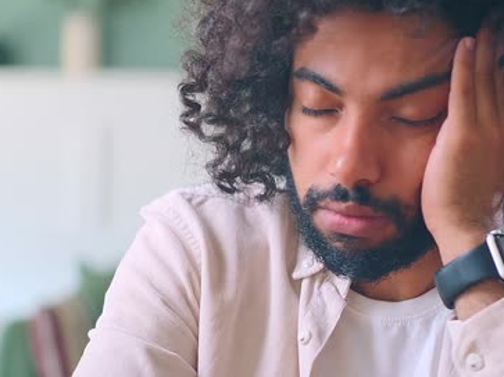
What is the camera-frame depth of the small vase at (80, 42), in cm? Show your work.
Edges: (78, 10), (78, 74)
Physical span across the view ≈ 20.4 cm
Apparent span = 74 - 10 = 64 px
Focal length ≈ 970 px
Depth = focal length * physical span / apparent span = 970 * 20.4 / 64 = 309.2 cm
